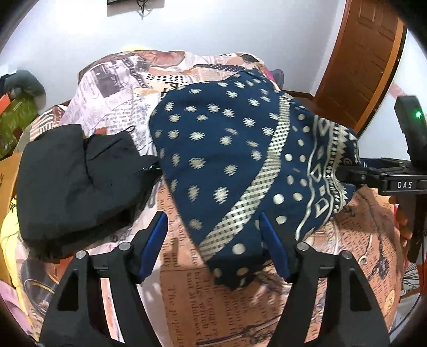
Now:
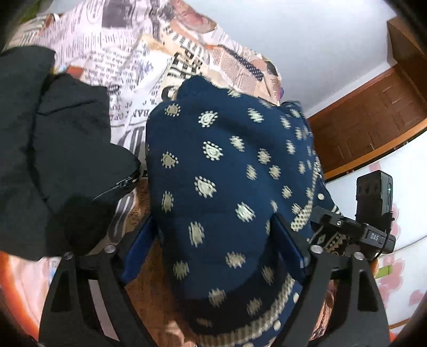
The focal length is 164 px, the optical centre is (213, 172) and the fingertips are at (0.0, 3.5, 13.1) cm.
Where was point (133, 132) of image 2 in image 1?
[152, 145]
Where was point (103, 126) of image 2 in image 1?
[132, 150]
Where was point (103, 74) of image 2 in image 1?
[121, 124]
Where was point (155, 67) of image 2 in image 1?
[151, 104]
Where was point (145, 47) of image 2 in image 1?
[139, 96]
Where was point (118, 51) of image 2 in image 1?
[123, 106]
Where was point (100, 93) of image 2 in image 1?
[123, 134]
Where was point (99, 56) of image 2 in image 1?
[112, 115]
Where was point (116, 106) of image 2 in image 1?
[137, 138]
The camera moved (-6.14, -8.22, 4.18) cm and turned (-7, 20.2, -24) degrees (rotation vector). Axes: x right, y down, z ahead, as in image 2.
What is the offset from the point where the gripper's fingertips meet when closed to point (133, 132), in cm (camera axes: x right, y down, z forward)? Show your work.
In image 1: (152, 145)
Lens distortion: significant, but it mostly cancels in the depth
Corrected for the turn = (152, 145) rotated by (7, -20.2, 24) degrees = (97, 73)
Disparity in y = 73 - 132 = -59 px
Pixels from centre = 73 - 172 = -99 px
Depth = (focal length * move down - pixels from centre * move ahead) / disparity = (164 * (-8.22) - (-99) * 4.18) / (-59) = (-1348.08 - (-413.82)) / (-59) = -934.26 / (-59) = 15.8 cm
Right of the camera: about -8.6 cm
Down from the camera: about -4.3 cm
From the fingertips = (right, down, depth) - fingertips = (-8.6, -4.3, 15.8) - (0.0, 3.5, 13.1) = (-8.6, -7.8, 2.7) cm
Is that point where the fingertips would close? no
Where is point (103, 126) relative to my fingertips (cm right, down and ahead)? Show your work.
In image 1: (132, 150)
Lens distortion: significant, but it mostly cancels in the depth
Corrected for the turn = (132, 150) rotated by (7, -20.2, 24) degrees = (65, 64)
Disparity in y = 64 - 126 = -62 px
Pixels from centre = 64 - 172 = -108 px
Depth = (focal length * move down - pixels from centre * move ahead) / disparity = (164 * (-8.22) - (-108) * 4.18) / (-62) = (-1348.08 - (-451.44)) / (-62) = -896.64 / (-62) = 14.5 cm
Right of the camera: about -12.2 cm
Down from the camera: about -5.0 cm
From the fingertips = (right, down, depth) - fingertips = (-12.2, -5.0, 14.5) - (0.0, 3.5, 13.1) = (-12.2, -8.5, 1.4) cm
Is that point where the fingertips would close? no
